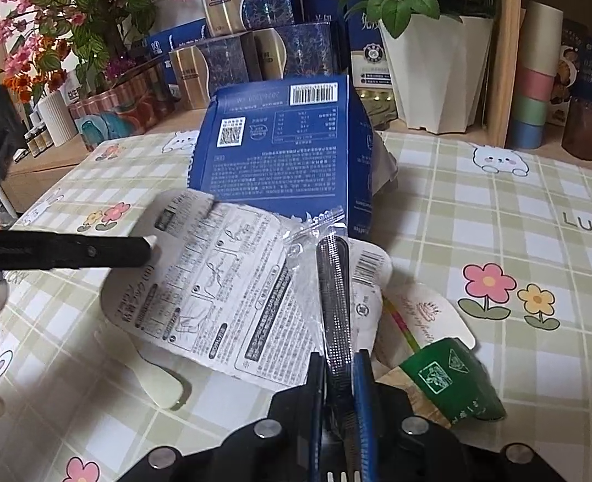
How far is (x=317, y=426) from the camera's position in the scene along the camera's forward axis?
7.7 cm

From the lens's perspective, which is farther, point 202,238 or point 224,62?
point 224,62

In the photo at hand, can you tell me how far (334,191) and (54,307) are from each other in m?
0.29

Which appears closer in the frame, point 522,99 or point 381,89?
point 522,99

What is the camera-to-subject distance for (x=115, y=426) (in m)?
0.18

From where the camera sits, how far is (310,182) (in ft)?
0.76

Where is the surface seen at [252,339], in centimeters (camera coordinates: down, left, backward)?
(5.3, 2.4, -17.9)

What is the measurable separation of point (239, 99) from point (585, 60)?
2.130 ft

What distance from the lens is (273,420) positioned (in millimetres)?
77

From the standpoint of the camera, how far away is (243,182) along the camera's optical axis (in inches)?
9.63

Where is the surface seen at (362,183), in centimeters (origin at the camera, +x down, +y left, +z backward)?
(-4.0, -4.5, -23.1)

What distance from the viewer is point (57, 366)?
8.63 inches

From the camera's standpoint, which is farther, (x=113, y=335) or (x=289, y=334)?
(x=113, y=335)

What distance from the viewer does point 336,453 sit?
9.7cm

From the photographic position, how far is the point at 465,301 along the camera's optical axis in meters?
0.21

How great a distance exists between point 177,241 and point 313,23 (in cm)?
57.4

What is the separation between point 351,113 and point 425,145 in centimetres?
18.3

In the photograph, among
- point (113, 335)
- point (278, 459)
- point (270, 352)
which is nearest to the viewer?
point (278, 459)

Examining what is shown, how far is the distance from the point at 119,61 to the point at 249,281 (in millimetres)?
1002

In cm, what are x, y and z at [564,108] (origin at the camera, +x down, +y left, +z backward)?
(-27.5, -49.5, -46.1)

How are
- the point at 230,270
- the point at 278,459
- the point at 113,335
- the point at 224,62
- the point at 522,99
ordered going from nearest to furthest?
the point at 278,459
the point at 230,270
the point at 113,335
the point at 522,99
the point at 224,62

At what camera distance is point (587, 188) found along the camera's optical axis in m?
0.29

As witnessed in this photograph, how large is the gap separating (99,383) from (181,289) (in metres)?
0.10
